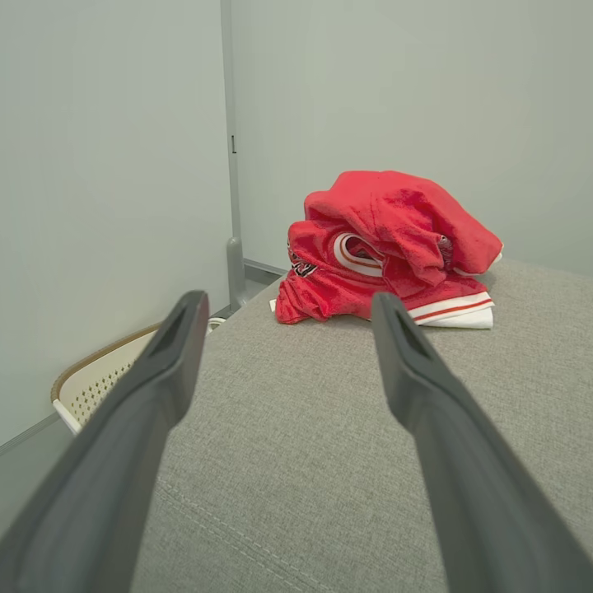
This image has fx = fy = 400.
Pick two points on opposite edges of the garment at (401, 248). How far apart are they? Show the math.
Actual size ≈ 21.6 cm
Endpoints: (287, 246), (501, 251)
Apparent size = √((501 − 287)² + (251 − 246)²) = 214 px
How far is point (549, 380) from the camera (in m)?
0.316
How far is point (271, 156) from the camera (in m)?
0.994
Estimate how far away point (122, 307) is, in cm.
71.3
